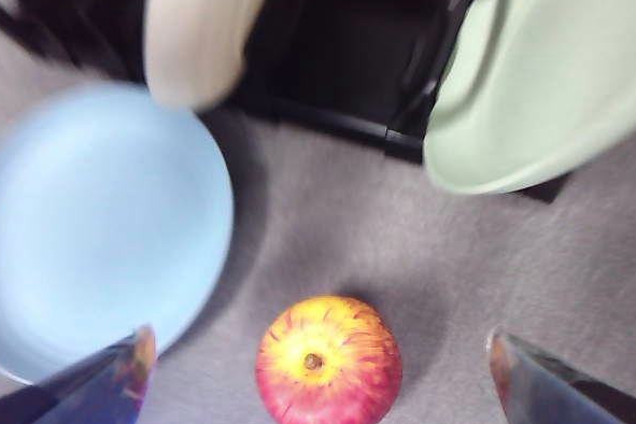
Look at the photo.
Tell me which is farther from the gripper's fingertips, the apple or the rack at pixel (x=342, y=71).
rack
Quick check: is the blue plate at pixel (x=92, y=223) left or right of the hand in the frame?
left
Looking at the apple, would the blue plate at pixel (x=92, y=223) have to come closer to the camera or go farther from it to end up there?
closer
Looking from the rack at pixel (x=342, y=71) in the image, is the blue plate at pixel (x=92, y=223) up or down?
down
